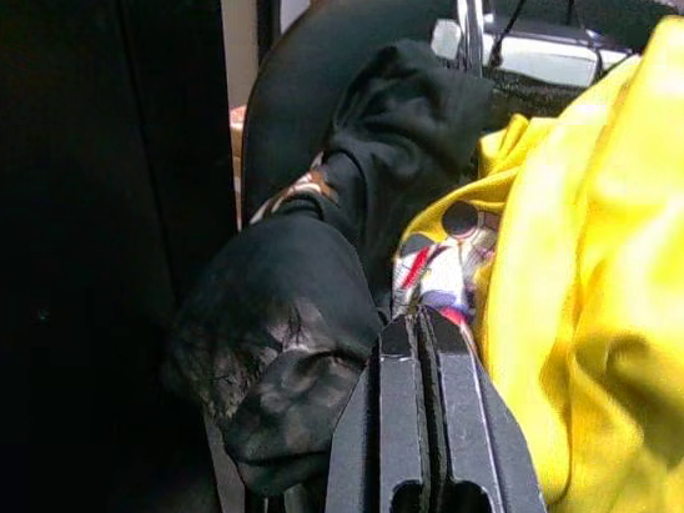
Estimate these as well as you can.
Question: In terms of depth, which comes first from the camera: pixel (444, 441) or pixel (548, 237)?
Answer: pixel (444, 441)

Question: distance camera pixel (649, 487)
Answer in metres. A rough figure will do. Leave out the unit.
Answer: 0.13

Question: distance camera pixel (518, 479)
Answer in metres. A rough figure will do. Leave out the unit.
Answer: 0.07

Question: Which is the more distant of pixel (503, 326) and pixel (350, 115)?
Answer: pixel (350, 115)

Question: How far is pixel (210, 392) from me, looking through this camera? Answer in metres. A rough figure will do. Leave out the unit.
Answer: 0.20

Question: Give me the direct distance from pixel (518, 479) to pixel (350, 115). Answer in metres. A rough figure will do. Leave out the unit.
Answer: 0.29

Question: Let me check the distance from pixel (548, 237) to pixel (503, 326). Answer in metres. A rough figure will do. Leave out the unit.
Answer: 0.04

